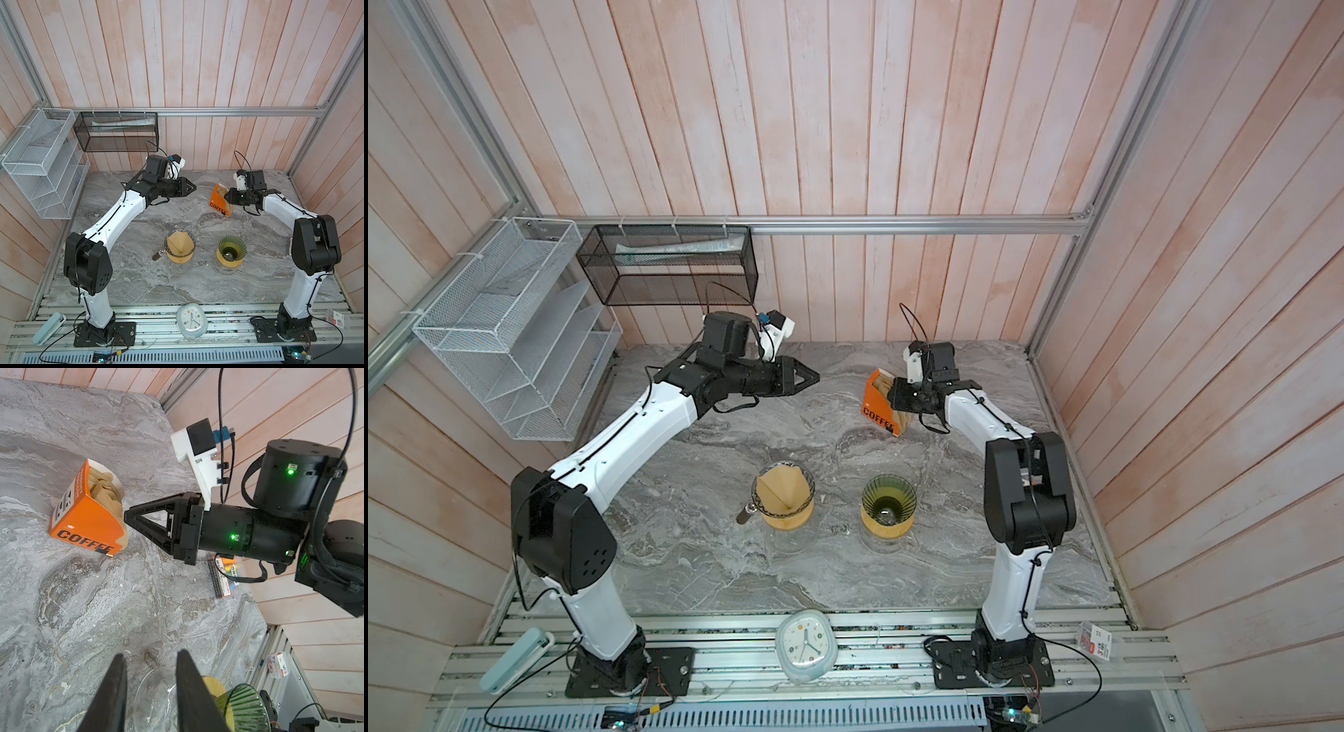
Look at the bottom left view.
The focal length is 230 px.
Q1. you're the gripper. is the filter box @ (86, 520) less than 0.5 m from your fingertips?
A1. yes

